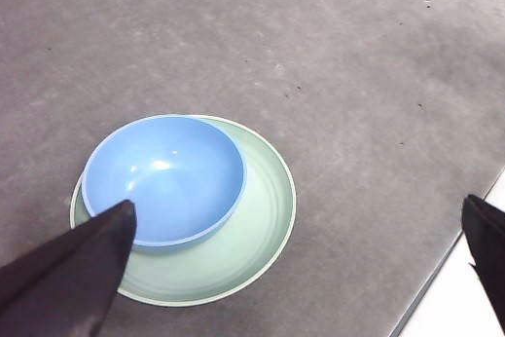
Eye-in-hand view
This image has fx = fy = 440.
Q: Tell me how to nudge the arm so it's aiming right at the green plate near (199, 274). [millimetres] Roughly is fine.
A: 89 mm left, 203 mm down.
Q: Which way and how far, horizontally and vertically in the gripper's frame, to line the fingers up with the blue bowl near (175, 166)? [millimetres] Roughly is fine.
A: 129 mm left, 146 mm down.
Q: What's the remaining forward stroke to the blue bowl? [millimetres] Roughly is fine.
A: 295 mm.
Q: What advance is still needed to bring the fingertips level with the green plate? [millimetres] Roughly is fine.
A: 204 mm.
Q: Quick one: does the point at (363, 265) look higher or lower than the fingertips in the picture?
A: Lower.
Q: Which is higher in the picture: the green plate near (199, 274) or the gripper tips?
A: The gripper tips.
